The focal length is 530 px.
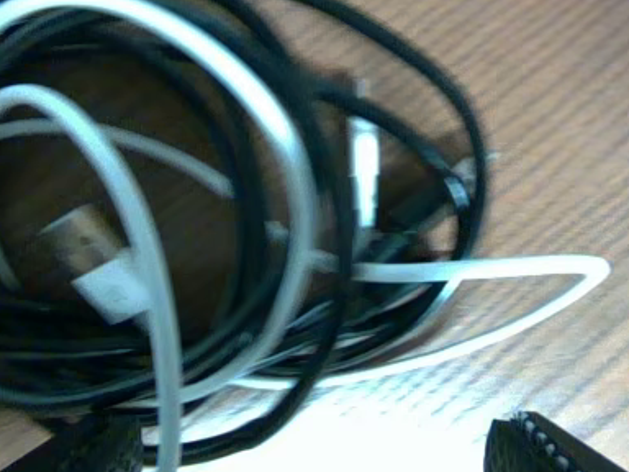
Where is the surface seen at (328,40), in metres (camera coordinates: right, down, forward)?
(0.004, -0.050, 0.138)

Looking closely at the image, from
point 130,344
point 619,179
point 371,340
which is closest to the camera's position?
point 130,344

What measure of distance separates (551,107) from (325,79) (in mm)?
66

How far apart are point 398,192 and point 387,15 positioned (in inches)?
1.83

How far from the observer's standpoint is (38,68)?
0.12 metres

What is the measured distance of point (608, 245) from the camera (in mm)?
156

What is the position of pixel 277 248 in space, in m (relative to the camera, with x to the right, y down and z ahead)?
(-0.008, 0.003, 0.120)

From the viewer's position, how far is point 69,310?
4.47 inches

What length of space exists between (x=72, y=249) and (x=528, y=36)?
0.434 feet

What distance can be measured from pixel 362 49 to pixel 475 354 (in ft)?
0.29

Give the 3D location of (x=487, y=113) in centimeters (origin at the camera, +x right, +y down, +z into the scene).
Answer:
(4.8, -3.4, 14.8)

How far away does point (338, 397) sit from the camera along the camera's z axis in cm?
13.8

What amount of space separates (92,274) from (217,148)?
0.04 m

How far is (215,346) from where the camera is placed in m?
0.11

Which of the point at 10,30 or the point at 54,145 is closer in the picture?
the point at 10,30

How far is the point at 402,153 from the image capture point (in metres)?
0.14

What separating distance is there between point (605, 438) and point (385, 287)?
3.52 inches

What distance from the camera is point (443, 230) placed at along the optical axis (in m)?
0.14

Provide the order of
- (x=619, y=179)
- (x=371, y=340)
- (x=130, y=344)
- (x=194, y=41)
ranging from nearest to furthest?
1. (x=194, y=41)
2. (x=130, y=344)
3. (x=371, y=340)
4. (x=619, y=179)

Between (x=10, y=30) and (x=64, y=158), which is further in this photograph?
(x=64, y=158)

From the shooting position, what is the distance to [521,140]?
0.15 metres

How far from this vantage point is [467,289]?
14.6 cm
